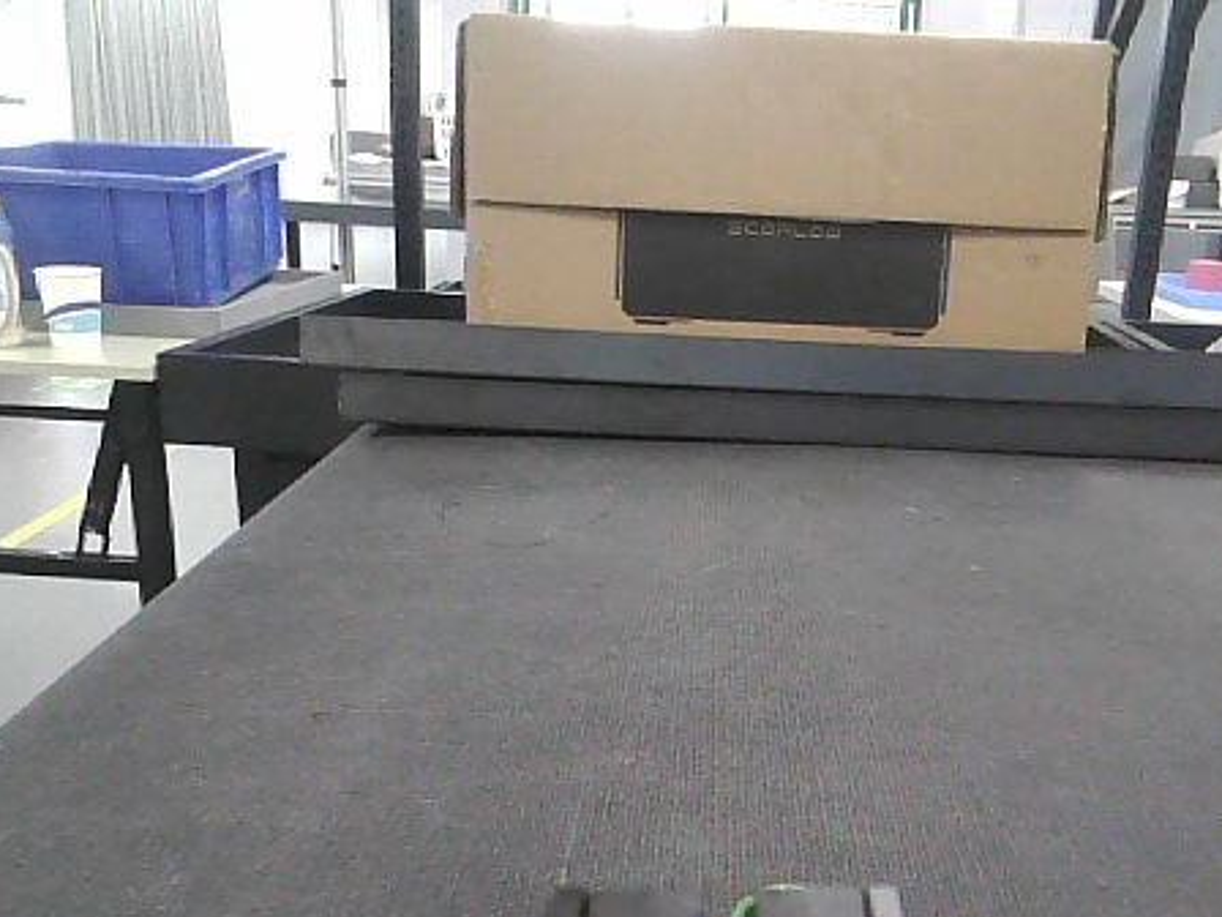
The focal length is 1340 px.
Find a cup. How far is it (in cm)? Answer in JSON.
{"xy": [72, 307], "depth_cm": 156.5}
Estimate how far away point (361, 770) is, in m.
0.496
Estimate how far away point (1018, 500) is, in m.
0.895
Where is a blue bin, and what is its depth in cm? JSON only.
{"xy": [118, 222], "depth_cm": 165.6}
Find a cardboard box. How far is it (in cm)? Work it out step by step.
Pixel: (786, 178)
Opposite edges: (456, 170), (1100, 198)
Apparent span = √((1100 − 456)² + (198 − 170)²) = 645 px
True span ≈ 47.9 cm
Distance from the camera = focal length × true span ÷ apparent span = 1340 × 47.9 ÷ 645 = 99.5 cm
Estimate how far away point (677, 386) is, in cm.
100.9
